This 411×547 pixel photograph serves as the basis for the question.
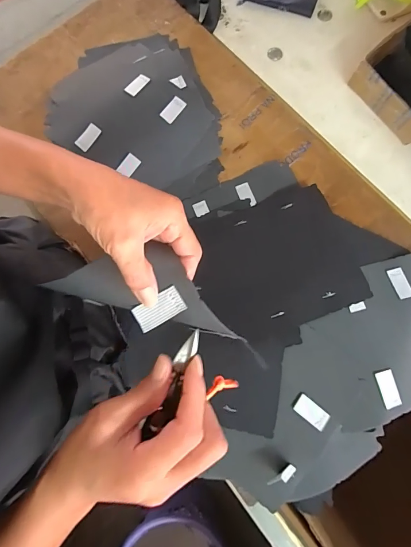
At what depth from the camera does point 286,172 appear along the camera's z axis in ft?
1.538

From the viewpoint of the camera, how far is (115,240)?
0.714ft

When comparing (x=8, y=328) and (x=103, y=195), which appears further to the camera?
(x=8, y=328)

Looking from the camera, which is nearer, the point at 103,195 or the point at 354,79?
the point at 103,195

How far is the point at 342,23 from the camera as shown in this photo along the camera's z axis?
48.7cm

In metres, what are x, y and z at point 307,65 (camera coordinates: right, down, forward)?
(0.170, -0.348, 0.483)

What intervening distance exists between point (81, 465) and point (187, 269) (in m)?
0.134

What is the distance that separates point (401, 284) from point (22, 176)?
437 millimetres

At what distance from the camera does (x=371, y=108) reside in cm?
47.2

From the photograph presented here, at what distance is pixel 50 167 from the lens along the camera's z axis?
0.223 meters

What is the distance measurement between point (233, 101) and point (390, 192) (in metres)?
0.272

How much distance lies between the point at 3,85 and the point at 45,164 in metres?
0.451

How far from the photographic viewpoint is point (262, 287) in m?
0.434

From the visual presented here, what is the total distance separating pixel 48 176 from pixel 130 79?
30.3cm

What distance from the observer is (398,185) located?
0.473 m

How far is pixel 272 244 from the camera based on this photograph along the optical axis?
44.4 cm

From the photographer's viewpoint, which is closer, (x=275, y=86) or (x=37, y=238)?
(x=37, y=238)

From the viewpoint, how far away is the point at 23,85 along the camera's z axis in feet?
1.687

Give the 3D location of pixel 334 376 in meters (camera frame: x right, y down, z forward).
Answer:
(0.150, 0.107, 0.421)

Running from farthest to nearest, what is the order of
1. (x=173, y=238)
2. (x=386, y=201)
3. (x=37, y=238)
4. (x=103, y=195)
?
(x=386, y=201) → (x=37, y=238) → (x=173, y=238) → (x=103, y=195)

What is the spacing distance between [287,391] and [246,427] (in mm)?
63

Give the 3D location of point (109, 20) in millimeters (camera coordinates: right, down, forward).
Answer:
(-171, -458, 508)

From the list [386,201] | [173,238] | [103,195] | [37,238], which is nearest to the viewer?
[103,195]
